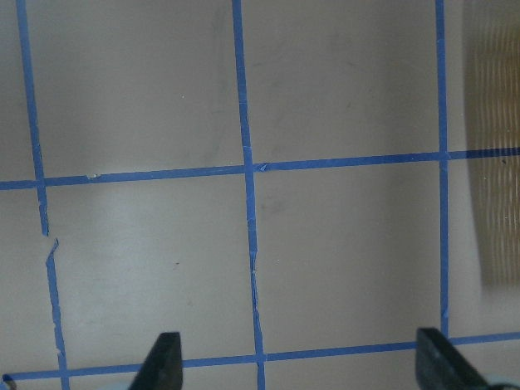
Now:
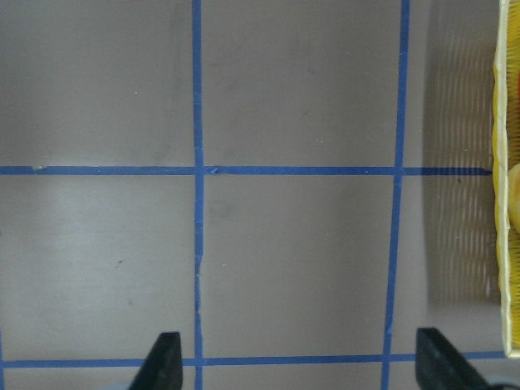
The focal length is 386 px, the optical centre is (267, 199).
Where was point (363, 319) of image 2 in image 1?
[418, 305]
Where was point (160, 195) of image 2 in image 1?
[212, 195]
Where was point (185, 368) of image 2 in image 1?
[246, 364]
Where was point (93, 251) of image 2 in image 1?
[150, 255]
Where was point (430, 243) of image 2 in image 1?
[480, 225]
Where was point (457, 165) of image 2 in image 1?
[501, 146]
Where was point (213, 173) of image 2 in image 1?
[262, 171]
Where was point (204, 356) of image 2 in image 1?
[265, 352]
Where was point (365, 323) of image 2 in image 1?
[420, 309]
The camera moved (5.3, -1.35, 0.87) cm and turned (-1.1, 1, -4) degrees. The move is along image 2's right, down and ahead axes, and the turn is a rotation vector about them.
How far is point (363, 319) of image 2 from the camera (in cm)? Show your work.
In image 1: (418, 305)
Lens distortion: small
Corrected for the turn = (418, 305) rotated by (1.1, -1, 4) degrees = (402, 306)
Parallax in x = 402 - 363 = 39 px
Pixels from centre = 402 - 267 = 135 px
Depth = (focal length * move right - pixels from centre * move ahead) / parallax = (386 * 5.3 - 135 * 0.87) / 39 = (2045.8 - 117.45) / 39 = 1928.35 / 39 = 49.4 cm
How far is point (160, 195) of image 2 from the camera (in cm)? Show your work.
In image 1: (212, 195)
Lens distortion: small
Corrected for the turn = (212, 195) rotated by (1.1, -1, 4) degrees = (206, 183)
Parallax in x = 206 - 160 = 46 px
Pixels from centre = 206 - 267 = -61 px
Depth = (focal length * move right - pixels from centre * move ahead) / parallax = (386 * 5.3 - (-61) * 0.87) / 46 = (2045.8 - (-53.07)) / 46 = 2098.87 / 46 = 45.6 cm
